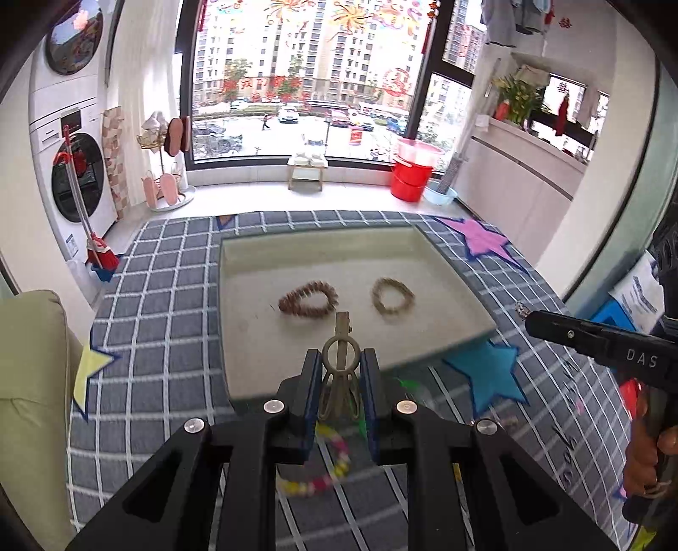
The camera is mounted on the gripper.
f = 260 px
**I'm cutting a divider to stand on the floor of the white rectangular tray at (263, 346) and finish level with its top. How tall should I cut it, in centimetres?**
Approximately 2.5 cm.

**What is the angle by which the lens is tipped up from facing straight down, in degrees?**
Approximately 49 deg.

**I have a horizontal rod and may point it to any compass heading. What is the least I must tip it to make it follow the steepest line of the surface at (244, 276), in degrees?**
Approximately 0 deg.

